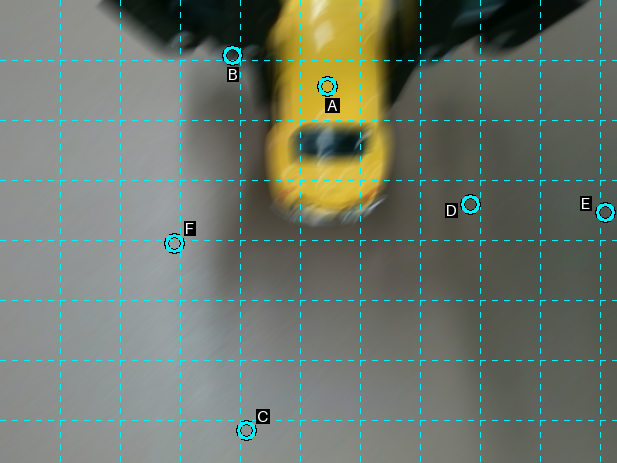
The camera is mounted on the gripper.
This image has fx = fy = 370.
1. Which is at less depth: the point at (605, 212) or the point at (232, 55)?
the point at (232, 55)
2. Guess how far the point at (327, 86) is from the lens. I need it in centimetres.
12.5 centimeters
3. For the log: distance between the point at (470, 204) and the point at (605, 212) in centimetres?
6.5 centimeters
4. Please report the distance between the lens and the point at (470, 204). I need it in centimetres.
16.4 centimeters
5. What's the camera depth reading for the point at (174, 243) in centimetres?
15.0 centimeters
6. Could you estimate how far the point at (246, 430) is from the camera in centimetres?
14.1 centimeters
